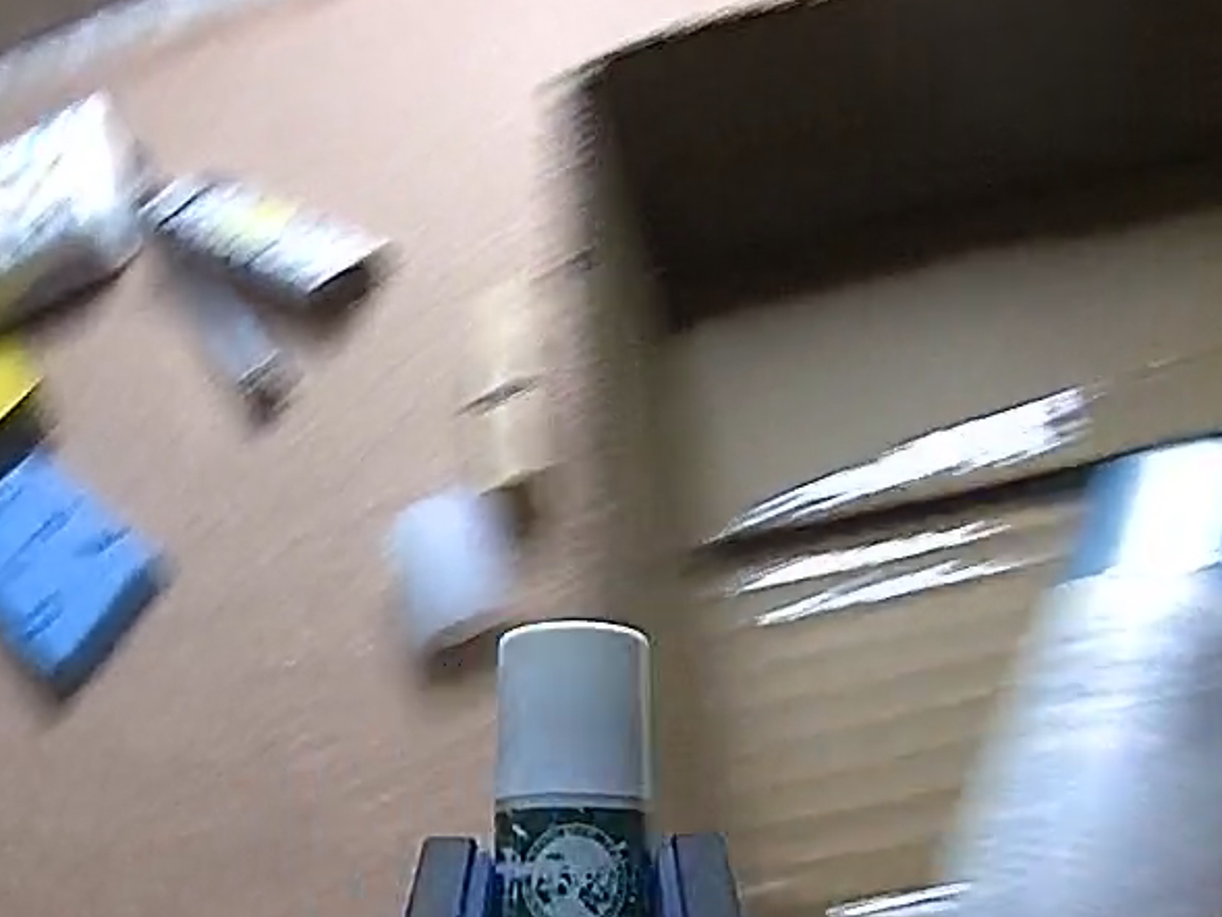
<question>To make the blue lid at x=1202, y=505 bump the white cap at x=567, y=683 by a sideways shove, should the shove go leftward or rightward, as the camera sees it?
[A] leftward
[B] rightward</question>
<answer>[A]</answer>
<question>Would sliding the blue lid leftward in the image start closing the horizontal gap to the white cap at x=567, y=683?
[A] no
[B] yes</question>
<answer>[B]</answer>
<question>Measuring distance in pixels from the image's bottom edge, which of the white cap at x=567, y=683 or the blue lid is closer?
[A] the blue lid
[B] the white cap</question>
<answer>[B]</answer>
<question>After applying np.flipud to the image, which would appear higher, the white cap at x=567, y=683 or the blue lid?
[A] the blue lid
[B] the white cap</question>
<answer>[B]</answer>
